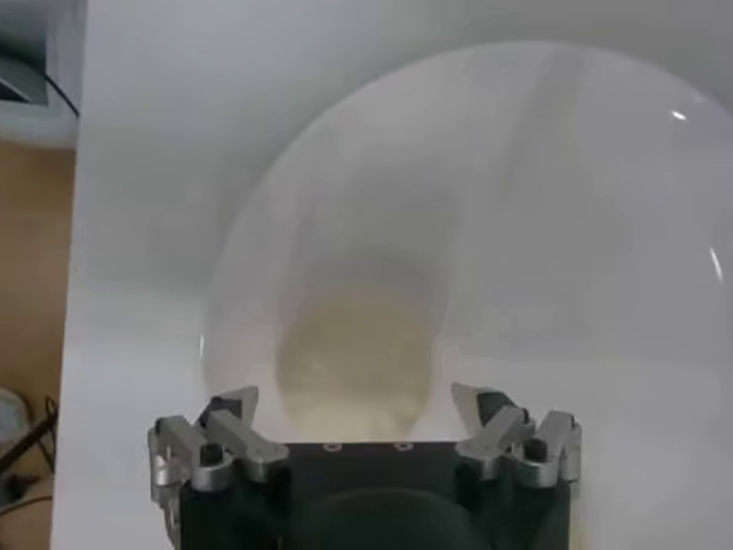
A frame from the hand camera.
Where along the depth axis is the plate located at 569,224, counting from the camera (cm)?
Close to 25.7 centimeters.
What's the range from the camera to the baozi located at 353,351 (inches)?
The depth is 10.1 inches.
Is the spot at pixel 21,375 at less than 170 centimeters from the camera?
Yes.
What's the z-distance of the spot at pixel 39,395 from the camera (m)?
The camera is 0.963 meters from the spot at pixel 39,395.
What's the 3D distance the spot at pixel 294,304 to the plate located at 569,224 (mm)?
Approximately 145 millimeters.
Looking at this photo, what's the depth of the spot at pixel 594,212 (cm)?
Around 25.6 centimeters.
